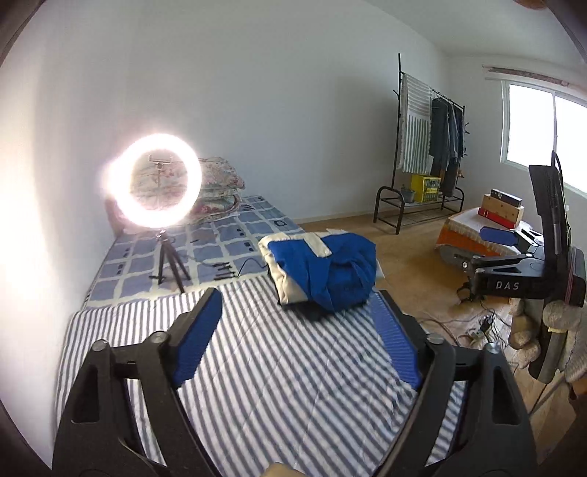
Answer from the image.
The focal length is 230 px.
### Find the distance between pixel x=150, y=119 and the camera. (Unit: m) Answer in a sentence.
From where the picture was taken, pixel x=150, y=119 is about 1.15 meters away.

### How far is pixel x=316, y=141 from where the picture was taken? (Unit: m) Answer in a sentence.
Looking through the camera, pixel x=316, y=141 is about 1.77 meters away.

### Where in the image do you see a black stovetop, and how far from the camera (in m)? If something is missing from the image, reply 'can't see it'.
can't see it

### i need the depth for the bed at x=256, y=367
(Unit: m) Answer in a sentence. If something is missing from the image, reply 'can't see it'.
From the viewpoint of this photo, the bed at x=256, y=367 is 0.43 meters away.

